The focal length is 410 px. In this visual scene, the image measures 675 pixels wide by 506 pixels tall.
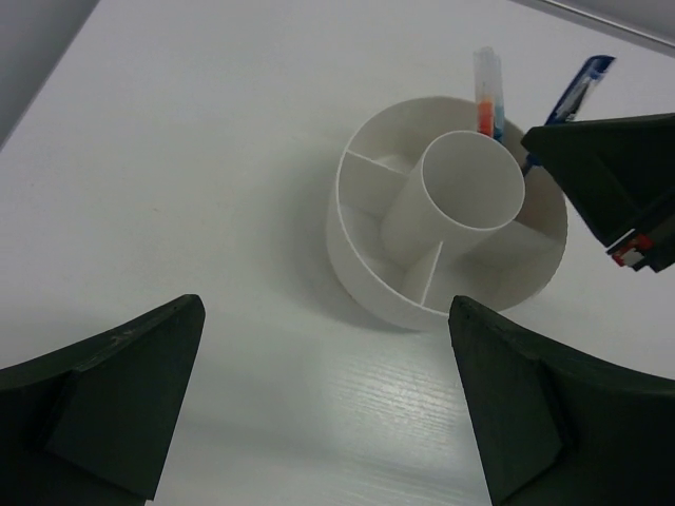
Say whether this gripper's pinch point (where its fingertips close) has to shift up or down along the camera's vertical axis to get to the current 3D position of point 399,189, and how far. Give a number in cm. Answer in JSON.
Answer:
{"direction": "up", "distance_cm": 6.2}

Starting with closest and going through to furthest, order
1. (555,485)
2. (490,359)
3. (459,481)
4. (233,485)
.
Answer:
(555,485)
(490,359)
(233,485)
(459,481)

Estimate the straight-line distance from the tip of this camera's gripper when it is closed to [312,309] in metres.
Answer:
0.161

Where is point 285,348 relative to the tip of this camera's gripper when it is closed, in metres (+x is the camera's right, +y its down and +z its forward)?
(-0.034, 0.048, 0.147)

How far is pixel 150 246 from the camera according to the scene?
1.006 feet

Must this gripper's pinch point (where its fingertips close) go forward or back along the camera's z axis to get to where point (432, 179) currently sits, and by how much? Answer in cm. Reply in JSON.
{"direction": "forward", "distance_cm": 11.0}

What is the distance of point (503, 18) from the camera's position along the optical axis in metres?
0.438

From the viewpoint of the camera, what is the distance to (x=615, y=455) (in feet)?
0.199

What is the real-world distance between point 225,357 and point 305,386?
0.060 metres

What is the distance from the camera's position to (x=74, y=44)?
1.154ft

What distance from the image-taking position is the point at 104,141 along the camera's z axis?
0.328 meters

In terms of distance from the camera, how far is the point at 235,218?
0.323 metres

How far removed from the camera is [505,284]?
29.1cm

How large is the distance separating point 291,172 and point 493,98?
163 millimetres

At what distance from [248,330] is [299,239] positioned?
8.0 cm

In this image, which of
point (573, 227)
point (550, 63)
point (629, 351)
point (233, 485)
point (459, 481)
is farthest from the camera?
point (550, 63)

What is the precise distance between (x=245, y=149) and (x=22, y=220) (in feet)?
0.566

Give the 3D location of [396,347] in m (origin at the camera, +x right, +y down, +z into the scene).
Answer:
(0.042, 0.067, 0.309)

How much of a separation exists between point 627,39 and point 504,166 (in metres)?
0.389

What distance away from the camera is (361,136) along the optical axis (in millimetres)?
258

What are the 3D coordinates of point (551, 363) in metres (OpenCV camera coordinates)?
(0.043, 0.021, 0.083)

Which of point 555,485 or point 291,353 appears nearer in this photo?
point 555,485

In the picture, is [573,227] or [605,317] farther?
[573,227]

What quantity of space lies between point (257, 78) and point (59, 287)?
234 millimetres

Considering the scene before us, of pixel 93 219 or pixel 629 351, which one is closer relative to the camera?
pixel 93 219

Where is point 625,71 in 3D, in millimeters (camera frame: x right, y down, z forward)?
(309, -203, 441)

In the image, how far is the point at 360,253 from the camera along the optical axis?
0.303 metres
